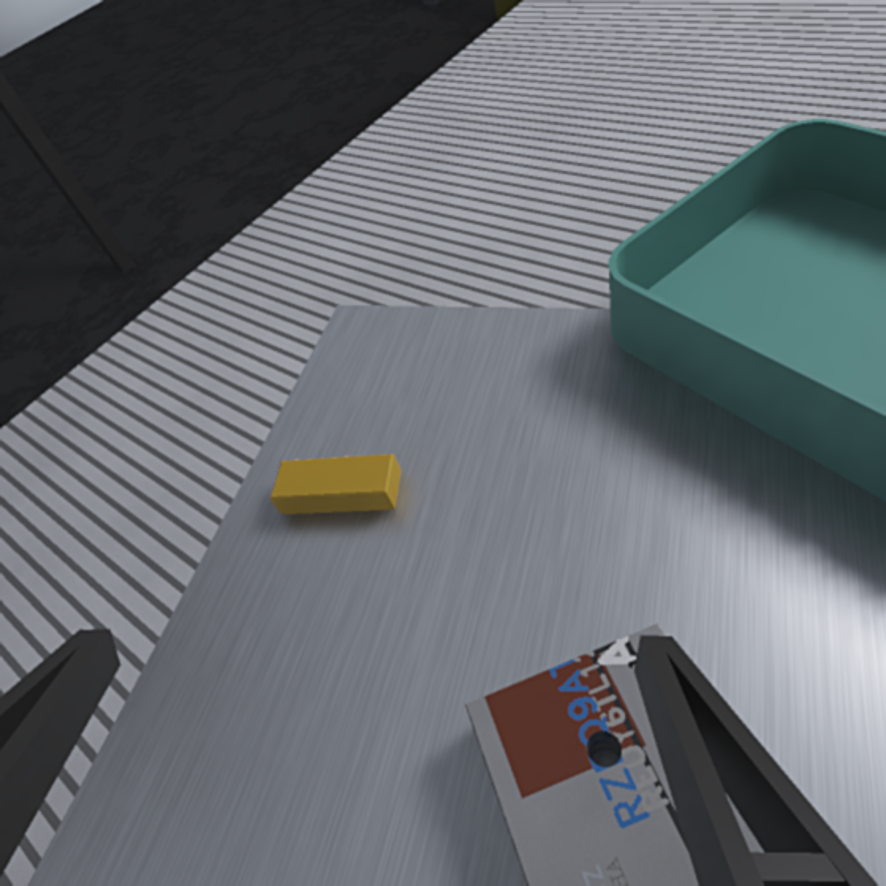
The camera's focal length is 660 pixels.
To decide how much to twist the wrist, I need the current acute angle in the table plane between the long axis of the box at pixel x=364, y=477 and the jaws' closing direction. 4°
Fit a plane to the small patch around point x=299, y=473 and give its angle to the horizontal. 0°
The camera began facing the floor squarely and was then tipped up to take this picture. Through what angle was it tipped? 41°
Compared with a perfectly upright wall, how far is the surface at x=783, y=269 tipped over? 90°
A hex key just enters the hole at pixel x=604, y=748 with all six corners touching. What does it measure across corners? 1 centimeter
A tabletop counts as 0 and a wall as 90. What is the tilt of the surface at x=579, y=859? 0°
